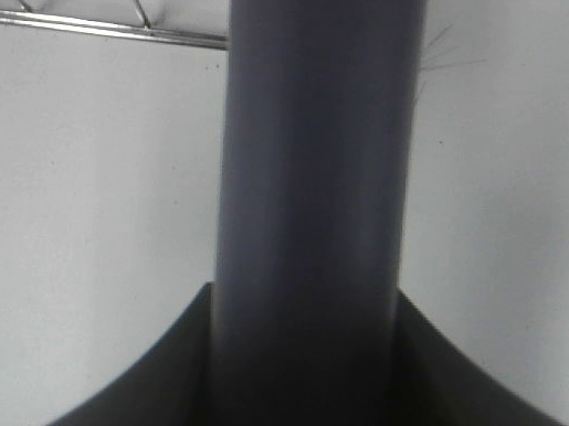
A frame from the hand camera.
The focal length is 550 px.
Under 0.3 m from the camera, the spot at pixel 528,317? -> yes
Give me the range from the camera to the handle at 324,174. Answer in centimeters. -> Estimated at 8.2 cm.
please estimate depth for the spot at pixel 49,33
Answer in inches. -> Its depth is about 8.3 in.
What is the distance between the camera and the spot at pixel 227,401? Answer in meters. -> The spot at pixel 227,401 sits about 0.088 m away.
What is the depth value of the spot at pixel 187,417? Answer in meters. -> The depth is 0.074 m.
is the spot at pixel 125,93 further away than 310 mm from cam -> no
